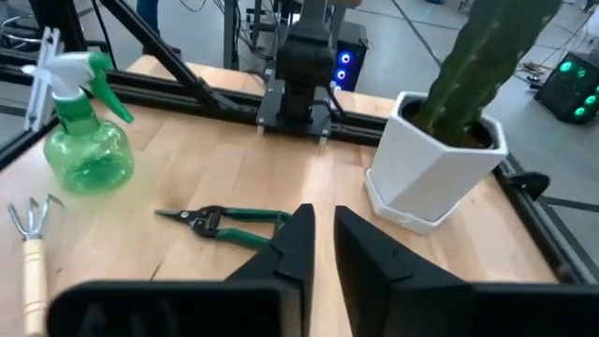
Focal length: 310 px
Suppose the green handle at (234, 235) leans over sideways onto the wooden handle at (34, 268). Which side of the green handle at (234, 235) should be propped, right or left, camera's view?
left
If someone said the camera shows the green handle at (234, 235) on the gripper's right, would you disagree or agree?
disagree
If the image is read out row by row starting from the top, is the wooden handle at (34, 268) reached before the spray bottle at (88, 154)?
no
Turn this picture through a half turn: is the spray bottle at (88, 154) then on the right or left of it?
right
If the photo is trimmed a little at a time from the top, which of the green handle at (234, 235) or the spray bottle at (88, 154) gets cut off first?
the spray bottle
